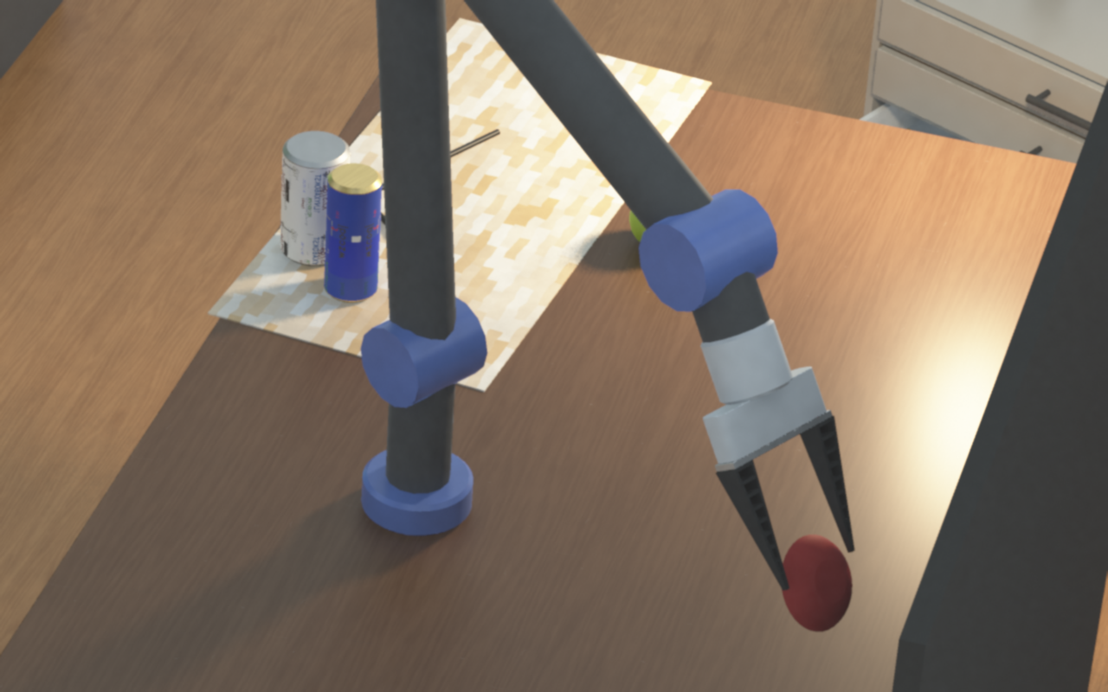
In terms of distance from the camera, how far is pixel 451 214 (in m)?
3.808

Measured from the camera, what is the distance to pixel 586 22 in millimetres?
6237

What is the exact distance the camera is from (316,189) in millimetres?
4236

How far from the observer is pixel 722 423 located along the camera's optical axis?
3.513 metres

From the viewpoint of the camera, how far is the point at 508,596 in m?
3.877

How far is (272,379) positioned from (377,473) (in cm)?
22.1

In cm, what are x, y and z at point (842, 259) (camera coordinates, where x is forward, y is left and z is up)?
(435.9, -29.1, 8.7)

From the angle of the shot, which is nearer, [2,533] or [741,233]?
[741,233]

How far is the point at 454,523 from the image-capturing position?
3.948 metres

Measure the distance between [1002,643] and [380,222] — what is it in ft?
2.712

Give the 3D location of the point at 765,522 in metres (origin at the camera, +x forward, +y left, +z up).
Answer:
(3.540, -0.173, -0.144)

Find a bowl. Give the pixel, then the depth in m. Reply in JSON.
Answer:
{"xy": [817, 583], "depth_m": 3.565}

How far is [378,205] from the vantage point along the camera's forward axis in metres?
4.191

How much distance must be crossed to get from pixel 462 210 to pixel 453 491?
52.3cm

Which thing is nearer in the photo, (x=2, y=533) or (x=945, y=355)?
(x=945, y=355)

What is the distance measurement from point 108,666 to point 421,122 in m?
0.547

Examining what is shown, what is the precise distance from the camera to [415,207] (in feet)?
12.386

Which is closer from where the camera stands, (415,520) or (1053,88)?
(415,520)
